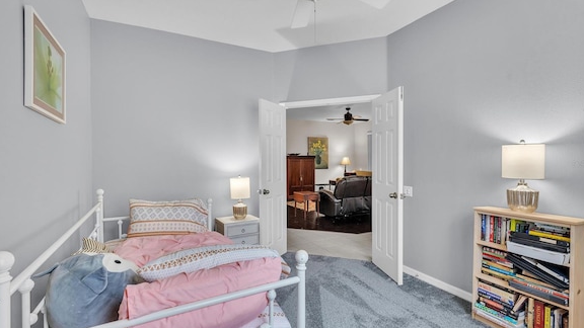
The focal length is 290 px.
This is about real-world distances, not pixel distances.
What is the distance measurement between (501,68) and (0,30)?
3.28 meters

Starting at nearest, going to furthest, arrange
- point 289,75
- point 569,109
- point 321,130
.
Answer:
point 569,109 → point 289,75 → point 321,130

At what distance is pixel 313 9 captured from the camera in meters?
2.93

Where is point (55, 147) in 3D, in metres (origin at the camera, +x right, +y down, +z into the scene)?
(-1.57, -0.11, 1.83)

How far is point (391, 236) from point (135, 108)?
10.5 ft

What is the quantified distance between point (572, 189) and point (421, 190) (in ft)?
4.08

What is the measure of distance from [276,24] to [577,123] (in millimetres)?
2772

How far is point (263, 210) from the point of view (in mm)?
3539

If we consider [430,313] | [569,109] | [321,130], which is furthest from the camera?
[321,130]

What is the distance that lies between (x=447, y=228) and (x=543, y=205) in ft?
2.79

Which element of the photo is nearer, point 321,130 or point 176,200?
point 176,200

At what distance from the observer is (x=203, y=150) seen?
356 centimetres

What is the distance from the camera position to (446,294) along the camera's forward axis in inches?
111

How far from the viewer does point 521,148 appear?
2077 mm

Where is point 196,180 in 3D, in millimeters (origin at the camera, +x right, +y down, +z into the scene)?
(-1198, 208, 3509)

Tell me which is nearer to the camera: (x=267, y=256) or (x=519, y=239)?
(x=267, y=256)

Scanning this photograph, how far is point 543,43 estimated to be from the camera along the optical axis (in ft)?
7.25

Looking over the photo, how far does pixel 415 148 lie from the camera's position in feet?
10.7

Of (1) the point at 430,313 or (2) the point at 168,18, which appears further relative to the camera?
(2) the point at 168,18

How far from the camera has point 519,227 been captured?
2.19 m

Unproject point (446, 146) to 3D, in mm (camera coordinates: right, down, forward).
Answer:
(1534, -177, 2913)

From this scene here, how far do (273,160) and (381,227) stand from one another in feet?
5.08

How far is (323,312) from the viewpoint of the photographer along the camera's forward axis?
245 centimetres
